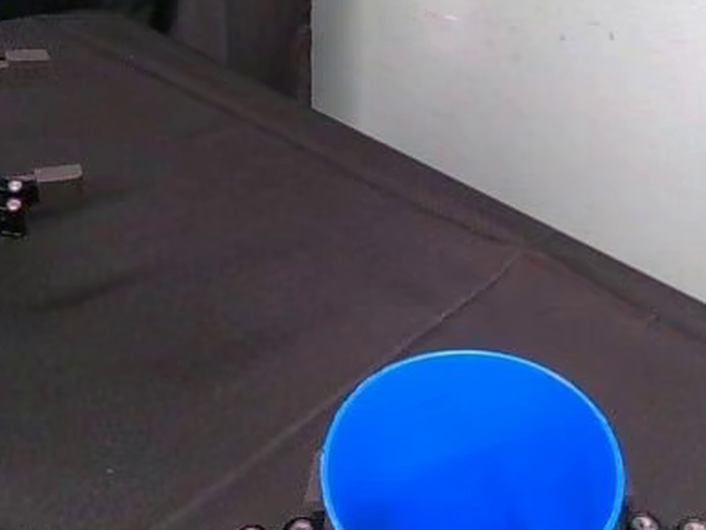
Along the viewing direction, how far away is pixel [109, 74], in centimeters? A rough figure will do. 65 centimeters.
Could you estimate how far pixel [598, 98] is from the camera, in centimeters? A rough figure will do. 70 centimeters.
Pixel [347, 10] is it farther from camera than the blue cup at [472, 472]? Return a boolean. True
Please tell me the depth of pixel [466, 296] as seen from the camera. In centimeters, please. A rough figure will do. 42 centimeters.
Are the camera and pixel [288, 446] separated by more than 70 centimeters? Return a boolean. False
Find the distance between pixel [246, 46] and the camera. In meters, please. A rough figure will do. 0.84 meters.
